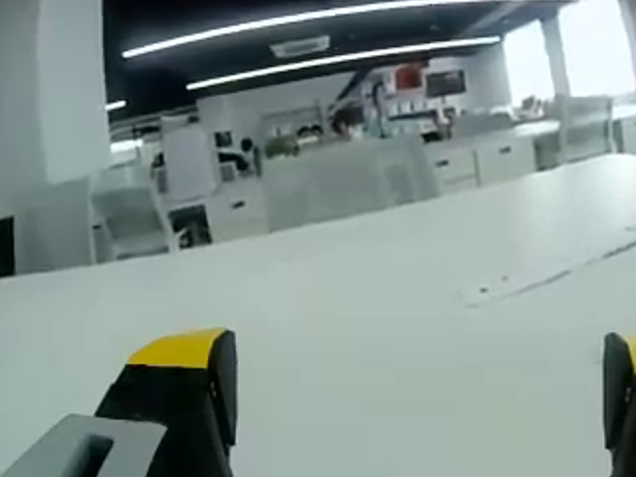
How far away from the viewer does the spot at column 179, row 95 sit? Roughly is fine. 504 cm
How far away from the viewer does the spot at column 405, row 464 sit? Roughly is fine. 24 cm
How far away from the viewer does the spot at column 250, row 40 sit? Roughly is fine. 477 cm
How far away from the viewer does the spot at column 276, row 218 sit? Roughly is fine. 114 cm
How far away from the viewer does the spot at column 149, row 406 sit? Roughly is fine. 8 cm
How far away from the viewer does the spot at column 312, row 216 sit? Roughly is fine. 113 cm
